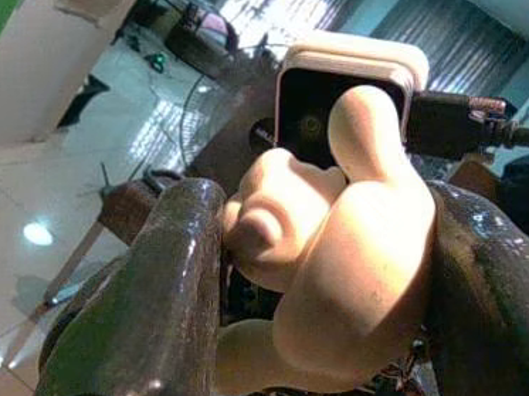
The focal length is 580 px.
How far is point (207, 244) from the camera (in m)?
0.083
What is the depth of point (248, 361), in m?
0.100
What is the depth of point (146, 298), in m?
0.065
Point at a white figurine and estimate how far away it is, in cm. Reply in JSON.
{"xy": [342, 249], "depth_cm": 8.5}
